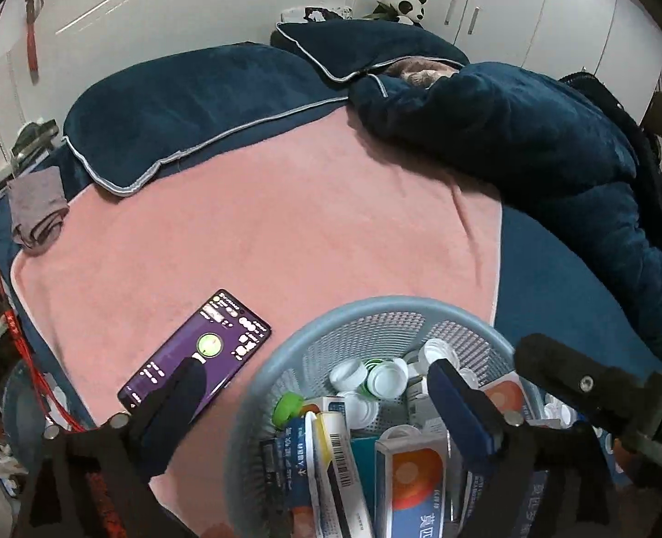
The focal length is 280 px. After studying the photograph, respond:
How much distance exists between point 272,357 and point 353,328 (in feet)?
0.225

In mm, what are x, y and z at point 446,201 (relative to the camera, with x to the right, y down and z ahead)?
(211, -124, 478)

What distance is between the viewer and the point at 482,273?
382 mm

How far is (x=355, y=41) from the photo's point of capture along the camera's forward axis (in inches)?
23.14

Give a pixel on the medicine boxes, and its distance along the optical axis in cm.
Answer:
[412,477], 11.6 cm

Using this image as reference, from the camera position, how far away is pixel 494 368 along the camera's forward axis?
0.705ft

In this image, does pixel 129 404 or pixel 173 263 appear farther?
pixel 173 263

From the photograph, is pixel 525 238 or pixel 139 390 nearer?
pixel 139 390

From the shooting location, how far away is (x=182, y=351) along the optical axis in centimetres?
22.7

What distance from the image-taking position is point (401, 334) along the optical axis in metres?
0.233

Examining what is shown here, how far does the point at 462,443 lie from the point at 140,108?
560 millimetres

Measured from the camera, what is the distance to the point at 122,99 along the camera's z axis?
331 millimetres

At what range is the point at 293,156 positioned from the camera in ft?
1.521

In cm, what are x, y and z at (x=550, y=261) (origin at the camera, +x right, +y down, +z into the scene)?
(44.8, -2.2, 44.9)

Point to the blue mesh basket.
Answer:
(366, 309)

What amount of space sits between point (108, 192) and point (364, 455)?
17.18 inches

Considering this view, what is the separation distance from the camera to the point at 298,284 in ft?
0.998

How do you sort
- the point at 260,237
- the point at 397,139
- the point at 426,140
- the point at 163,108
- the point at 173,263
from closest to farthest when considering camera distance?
the point at 173,263 → the point at 260,237 → the point at 163,108 → the point at 426,140 → the point at 397,139

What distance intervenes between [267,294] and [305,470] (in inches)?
7.23

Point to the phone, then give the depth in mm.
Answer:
[210, 344], 239 mm
